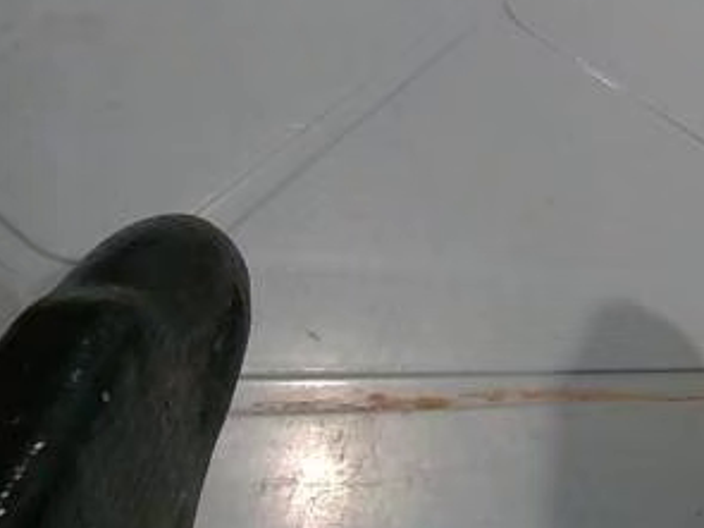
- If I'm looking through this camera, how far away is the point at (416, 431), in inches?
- I'd say 4.5 in.
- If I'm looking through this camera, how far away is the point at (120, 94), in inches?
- I'd say 5.8 in.
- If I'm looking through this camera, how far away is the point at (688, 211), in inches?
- I'd say 6.2 in.
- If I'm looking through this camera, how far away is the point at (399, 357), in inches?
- I'd say 4.8 in.
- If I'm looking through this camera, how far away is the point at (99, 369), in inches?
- I'd say 2.8 in.
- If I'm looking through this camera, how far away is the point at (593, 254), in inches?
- I'd say 5.7 in.
